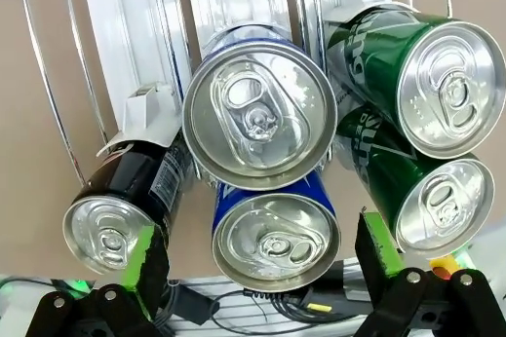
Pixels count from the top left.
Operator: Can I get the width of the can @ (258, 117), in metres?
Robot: ~0.050 metres
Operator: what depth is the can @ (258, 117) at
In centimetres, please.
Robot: ~11.3 centimetres
